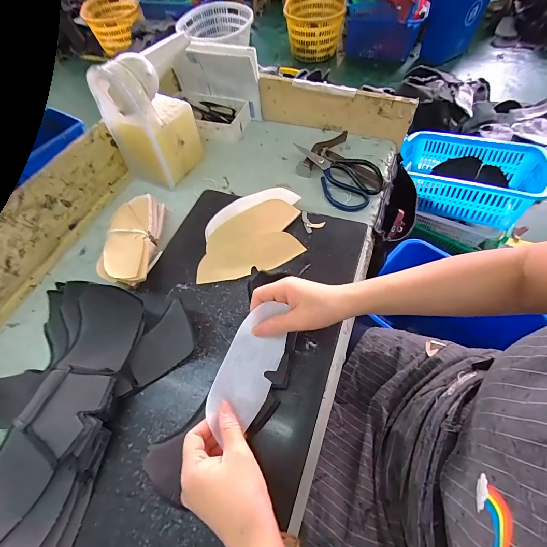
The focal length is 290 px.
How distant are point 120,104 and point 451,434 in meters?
0.669

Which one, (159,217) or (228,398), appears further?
(159,217)

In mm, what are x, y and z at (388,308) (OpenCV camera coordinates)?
(131, 40, 332)

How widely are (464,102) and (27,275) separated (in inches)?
80.57

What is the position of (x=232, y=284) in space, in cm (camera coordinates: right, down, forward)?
(-6.0, 1.6, 42.7)

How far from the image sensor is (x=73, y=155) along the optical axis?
0.514 metres

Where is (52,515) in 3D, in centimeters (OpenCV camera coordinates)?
(-21.4, 23.4, 28.3)

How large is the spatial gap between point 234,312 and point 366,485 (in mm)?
279

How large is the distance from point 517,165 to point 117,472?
1.574 metres

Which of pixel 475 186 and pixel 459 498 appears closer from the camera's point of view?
pixel 459 498

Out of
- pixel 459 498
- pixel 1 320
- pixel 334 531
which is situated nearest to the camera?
pixel 459 498

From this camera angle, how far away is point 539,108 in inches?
64.70

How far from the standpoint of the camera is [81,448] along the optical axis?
30.1 cm

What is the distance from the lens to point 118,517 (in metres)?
0.294

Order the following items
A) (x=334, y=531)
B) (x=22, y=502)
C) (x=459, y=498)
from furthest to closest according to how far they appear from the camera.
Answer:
(x=334, y=531) → (x=22, y=502) → (x=459, y=498)

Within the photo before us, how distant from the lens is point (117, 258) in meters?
0.437

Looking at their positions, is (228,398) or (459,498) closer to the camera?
(459,498)

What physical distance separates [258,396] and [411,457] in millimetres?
214

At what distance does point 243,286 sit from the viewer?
0.425 m

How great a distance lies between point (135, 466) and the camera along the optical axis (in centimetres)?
31.7

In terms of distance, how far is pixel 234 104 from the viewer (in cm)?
67.9

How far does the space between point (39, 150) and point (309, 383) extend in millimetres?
1498

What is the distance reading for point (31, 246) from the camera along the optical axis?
491 millimetres
